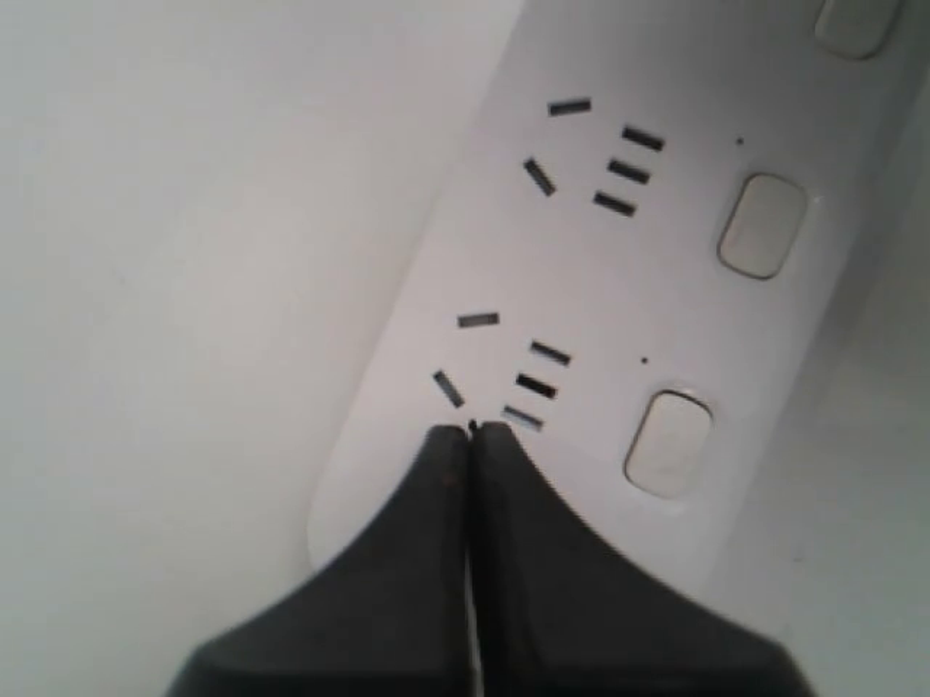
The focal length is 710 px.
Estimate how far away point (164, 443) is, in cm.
15.2
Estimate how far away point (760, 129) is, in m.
0.122
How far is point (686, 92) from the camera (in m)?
0.122
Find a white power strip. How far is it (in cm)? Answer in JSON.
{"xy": [570, 296], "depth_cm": 12.2}
